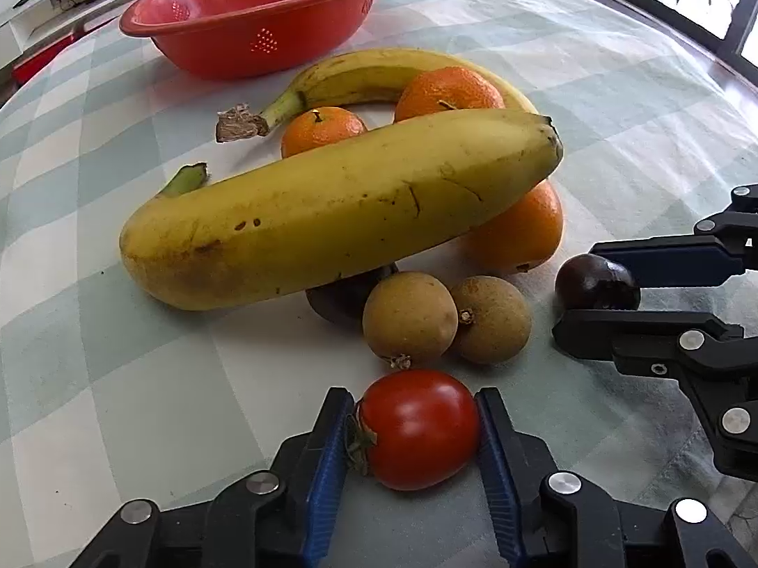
### The red bowl located at (266, 14) is the target. Which way does the tomato located at (419, 429) have to move in the image to reach it, right or left?
Left.

### In camera depth, does carrying the large banana to the red bowl located at (266, 14) take it farther from the lens or closer to the lens?
Farther.

### Is the large banana wider than a width of 0.021 m?
Yes.

### Which vertical direction in the frame gets the red bowl located at (266, 14) over to the tomato located at (419, 429)?
Down.

